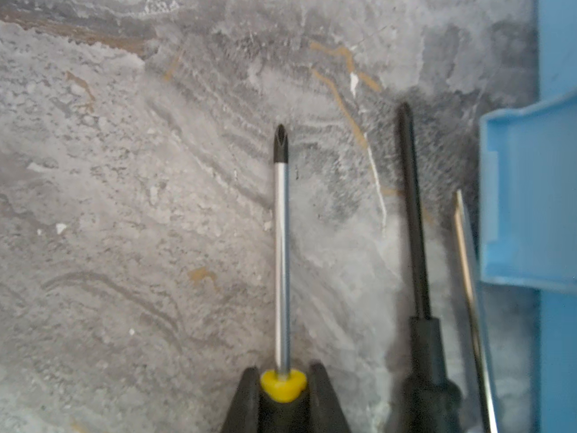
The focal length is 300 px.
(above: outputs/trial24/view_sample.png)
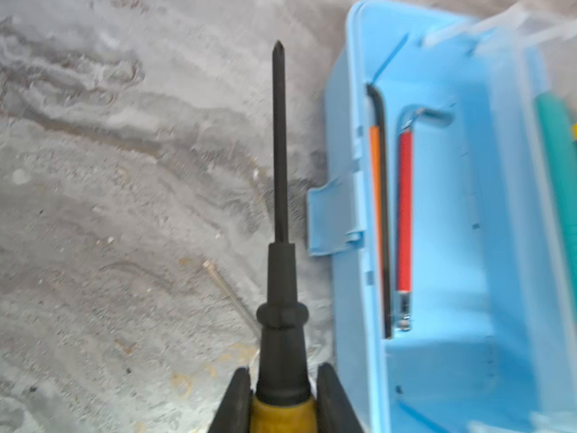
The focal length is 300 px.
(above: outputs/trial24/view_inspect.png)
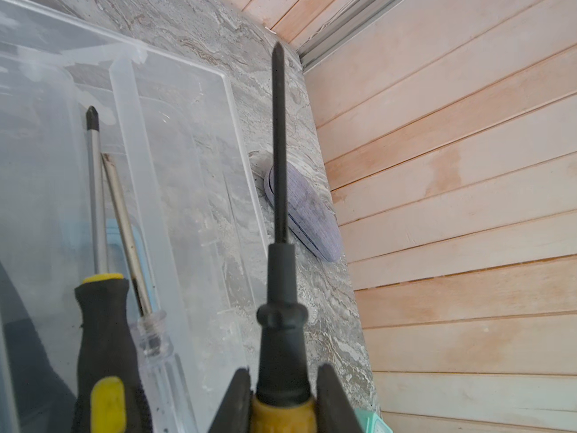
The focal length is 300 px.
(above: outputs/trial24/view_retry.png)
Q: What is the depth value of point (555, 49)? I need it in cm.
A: Roughly 40.3 centimeters.
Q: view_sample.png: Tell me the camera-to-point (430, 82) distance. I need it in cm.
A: Roughly 10.3 centimeters.
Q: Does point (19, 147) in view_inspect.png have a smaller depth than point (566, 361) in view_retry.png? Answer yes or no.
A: Yes.
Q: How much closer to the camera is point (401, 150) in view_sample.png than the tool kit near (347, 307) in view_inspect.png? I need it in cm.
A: 9.3 centimeters.
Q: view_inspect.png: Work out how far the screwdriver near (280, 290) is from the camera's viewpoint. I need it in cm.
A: Roughly 9.2 centimeters.
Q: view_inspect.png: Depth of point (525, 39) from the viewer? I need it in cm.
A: Roughly 22.0 centimeters.
